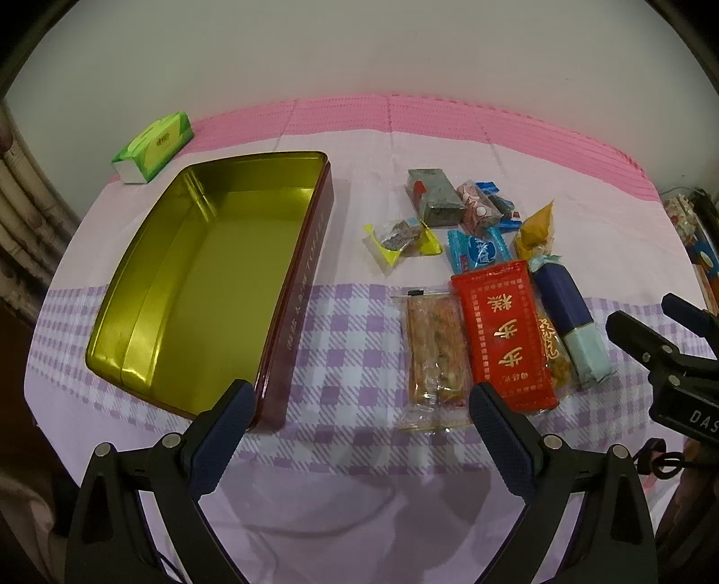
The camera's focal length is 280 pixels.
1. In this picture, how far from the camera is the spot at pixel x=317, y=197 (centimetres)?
20.2 centimetres
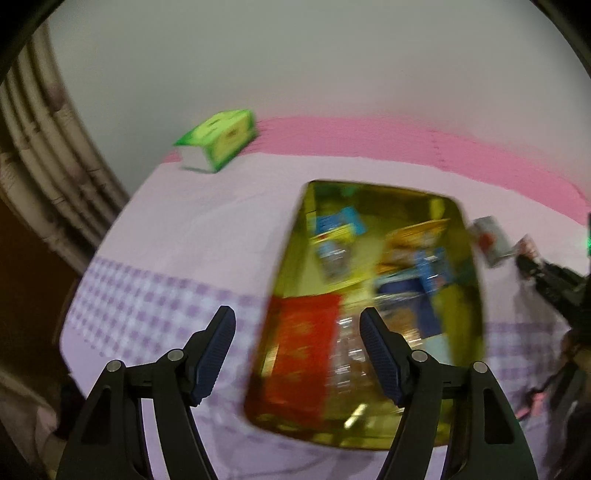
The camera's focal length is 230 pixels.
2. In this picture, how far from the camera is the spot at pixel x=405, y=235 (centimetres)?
18.9 centimetres
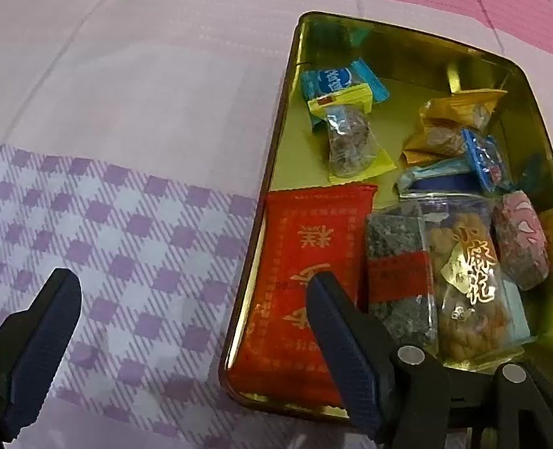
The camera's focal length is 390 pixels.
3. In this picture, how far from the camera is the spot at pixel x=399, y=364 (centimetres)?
8.2 centimetres
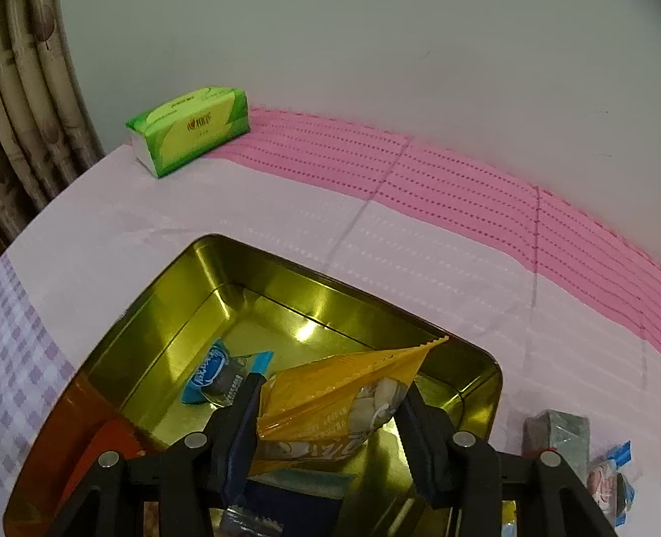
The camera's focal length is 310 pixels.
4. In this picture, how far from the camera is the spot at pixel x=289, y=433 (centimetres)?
8.1 centimetres
